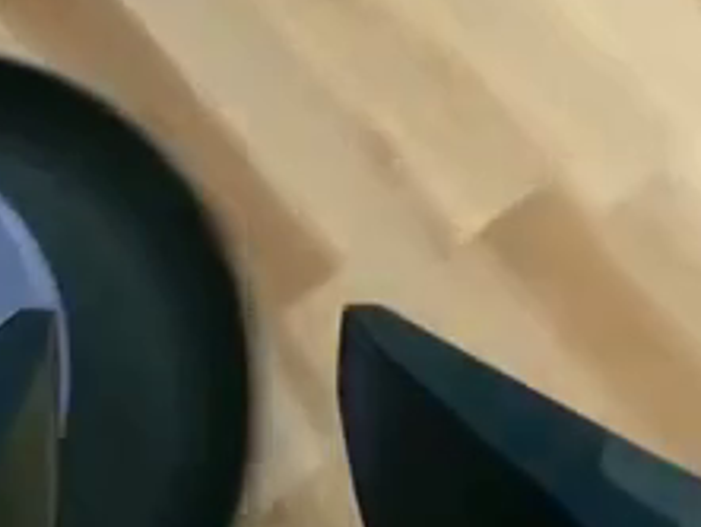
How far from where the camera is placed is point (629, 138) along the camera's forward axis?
1.343 ft

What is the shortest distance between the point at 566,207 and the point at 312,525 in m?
0.15

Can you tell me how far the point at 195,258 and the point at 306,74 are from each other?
0.303 ft

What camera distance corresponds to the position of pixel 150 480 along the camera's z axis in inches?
13.70

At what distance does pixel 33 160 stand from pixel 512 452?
12.59 inches

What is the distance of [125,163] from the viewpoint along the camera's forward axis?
35.9 centimetres

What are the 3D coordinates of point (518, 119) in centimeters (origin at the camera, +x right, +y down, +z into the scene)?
(6.0, -5.5, 40.6)

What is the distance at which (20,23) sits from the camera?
394 millimetres

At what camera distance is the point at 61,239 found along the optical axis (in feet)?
1.20

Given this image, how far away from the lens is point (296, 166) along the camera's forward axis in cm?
39.2

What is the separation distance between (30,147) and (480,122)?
16.9cm

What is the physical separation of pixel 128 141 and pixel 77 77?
2.14 inches

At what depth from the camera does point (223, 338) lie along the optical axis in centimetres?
35.1

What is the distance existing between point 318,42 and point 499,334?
12.9cm

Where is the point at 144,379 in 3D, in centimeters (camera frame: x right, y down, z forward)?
(-7.2, 4.0, 35.6)

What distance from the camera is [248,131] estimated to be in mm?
393

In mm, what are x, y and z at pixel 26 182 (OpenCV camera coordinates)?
(-119, -29, 366)

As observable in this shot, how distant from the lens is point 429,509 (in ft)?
0.29
